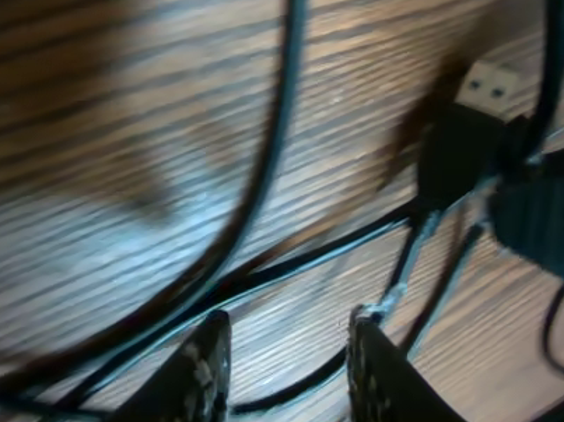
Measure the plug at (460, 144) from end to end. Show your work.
Physical size ≈ 4.1 cm
Endpoints: (438, 213), (488, 63)
Apparent size = √((488 − 438)² + (213 − 63)²) = 158 px
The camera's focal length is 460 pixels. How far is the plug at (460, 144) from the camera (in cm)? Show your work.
Distance from the camera = focal length × physical size ÷ apparent size = 460 × 4.1 ÷ 158 = 11.9 cm
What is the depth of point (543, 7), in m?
0.122
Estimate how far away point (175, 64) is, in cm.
8.8
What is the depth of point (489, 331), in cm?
21.0
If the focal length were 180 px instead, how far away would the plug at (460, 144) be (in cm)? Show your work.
Distance from the camera = focal length × physical size ÷ apparent size = 180 × 4.1 ÷ 158 = 4.7 cm
